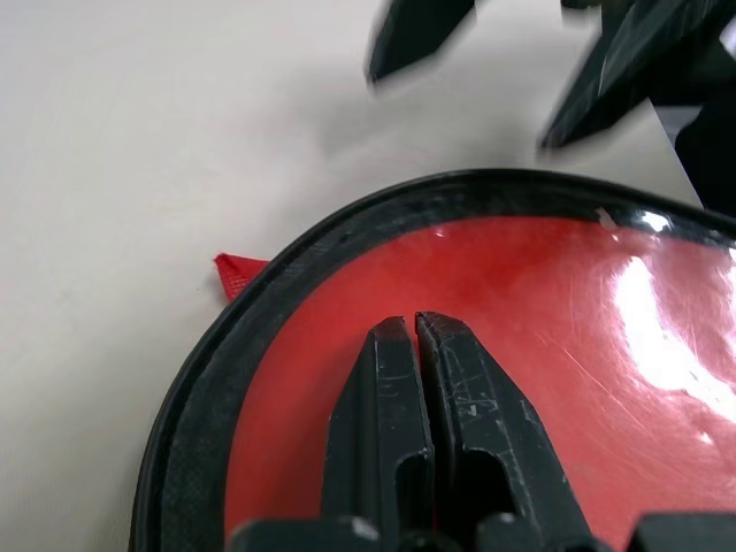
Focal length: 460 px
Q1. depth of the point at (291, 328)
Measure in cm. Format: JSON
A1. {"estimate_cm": 11.4}

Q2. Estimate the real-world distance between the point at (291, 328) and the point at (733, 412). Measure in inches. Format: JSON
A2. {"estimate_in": 4.1}

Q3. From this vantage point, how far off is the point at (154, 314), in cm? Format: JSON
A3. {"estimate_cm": 13.8}

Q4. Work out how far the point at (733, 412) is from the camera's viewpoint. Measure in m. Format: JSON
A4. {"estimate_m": 0.103}

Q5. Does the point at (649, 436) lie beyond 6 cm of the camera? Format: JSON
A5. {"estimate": true}

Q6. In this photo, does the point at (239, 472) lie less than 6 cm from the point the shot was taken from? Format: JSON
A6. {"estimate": false}

